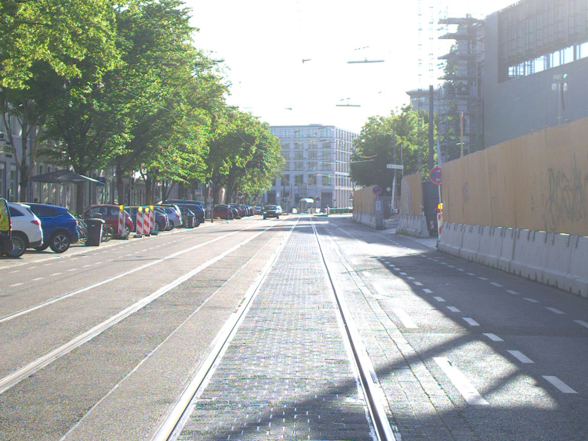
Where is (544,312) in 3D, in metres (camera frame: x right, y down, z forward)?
(3.60, 1.31, 18.68)

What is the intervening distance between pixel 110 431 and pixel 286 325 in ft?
25.0

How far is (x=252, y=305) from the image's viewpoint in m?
19.3

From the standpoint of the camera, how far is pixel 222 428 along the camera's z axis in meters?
8.83

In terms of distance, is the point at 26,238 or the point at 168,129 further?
the point at 168,129

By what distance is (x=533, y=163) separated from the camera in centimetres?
2829

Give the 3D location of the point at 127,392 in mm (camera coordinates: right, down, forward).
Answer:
(-1336, 1367, 10398)

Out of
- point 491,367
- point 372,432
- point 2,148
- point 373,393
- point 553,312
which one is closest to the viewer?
point 372,432

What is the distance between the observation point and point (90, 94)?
46869 mm

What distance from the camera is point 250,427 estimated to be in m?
8.88

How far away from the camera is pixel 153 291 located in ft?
74.0

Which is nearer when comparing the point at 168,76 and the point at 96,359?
the point at 96,359

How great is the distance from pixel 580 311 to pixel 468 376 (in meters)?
7.61

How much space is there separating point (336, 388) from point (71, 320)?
6.64m

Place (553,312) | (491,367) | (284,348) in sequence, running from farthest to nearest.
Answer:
(553,312) → (284,348) → (491,367)

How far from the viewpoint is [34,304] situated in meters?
19.6

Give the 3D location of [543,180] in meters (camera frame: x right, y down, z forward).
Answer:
(5.23, -0.84, 27.18)

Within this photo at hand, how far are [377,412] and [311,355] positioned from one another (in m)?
3.55

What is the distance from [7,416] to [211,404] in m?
1.54

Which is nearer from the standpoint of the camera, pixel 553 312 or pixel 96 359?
pixel 96 359

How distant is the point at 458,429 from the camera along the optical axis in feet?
29.1

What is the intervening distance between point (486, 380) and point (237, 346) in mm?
3681

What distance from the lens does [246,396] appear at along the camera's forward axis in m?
10.4
